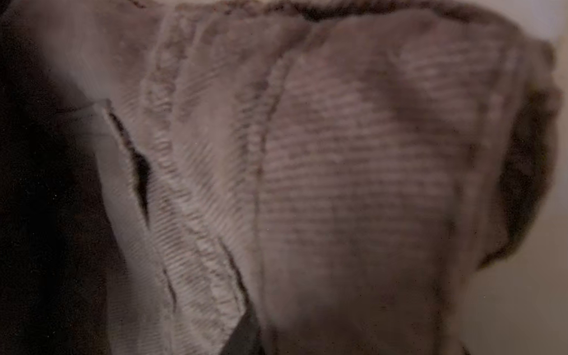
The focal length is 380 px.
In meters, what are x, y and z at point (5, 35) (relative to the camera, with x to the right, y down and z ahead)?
(-0.109, -0.053, 0.158)

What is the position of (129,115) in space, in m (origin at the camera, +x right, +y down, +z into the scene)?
(-0.045, -0.018, 0.117)

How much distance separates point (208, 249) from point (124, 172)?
1.62 inches

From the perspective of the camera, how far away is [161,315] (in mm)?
137

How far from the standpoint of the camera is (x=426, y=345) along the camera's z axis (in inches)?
2.59

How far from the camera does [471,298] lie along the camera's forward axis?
0.089 metres

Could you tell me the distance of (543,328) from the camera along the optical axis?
7.9cm

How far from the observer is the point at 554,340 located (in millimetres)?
78

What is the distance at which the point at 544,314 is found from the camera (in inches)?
3.09

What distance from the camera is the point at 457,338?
6.6 centimetres

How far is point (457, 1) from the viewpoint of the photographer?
7.4 centimetres

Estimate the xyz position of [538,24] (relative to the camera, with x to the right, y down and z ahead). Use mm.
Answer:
(52, -29, 67)

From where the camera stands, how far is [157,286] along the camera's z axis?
13.5cm
